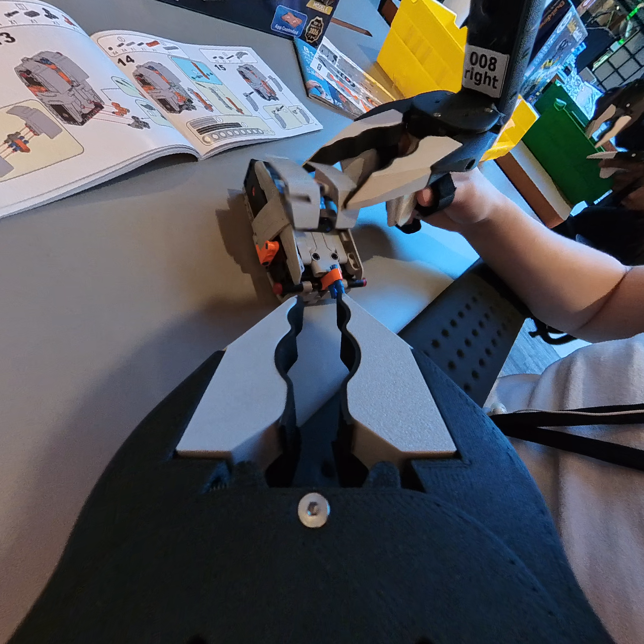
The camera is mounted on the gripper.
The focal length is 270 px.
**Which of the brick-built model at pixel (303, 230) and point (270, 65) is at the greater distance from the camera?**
Point (270, 65)

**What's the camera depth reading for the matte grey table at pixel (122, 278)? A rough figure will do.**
0.16 meters

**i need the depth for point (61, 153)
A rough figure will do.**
0.16 meters

